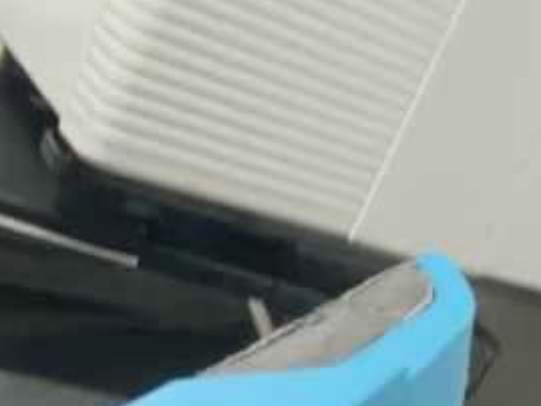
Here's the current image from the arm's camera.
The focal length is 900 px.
depth from camera for pixel (429, 71)
A rough figure will do.

around 15 inches

depth from camera for pixel (206, 242)
A rough figure will do.

around 18 inches

depth from camera for pixel (483, 81)
A rough figure will do.

around 15 inches

depth from camera for pixel (290, 7)
A rough figure will do.

around 14 inches

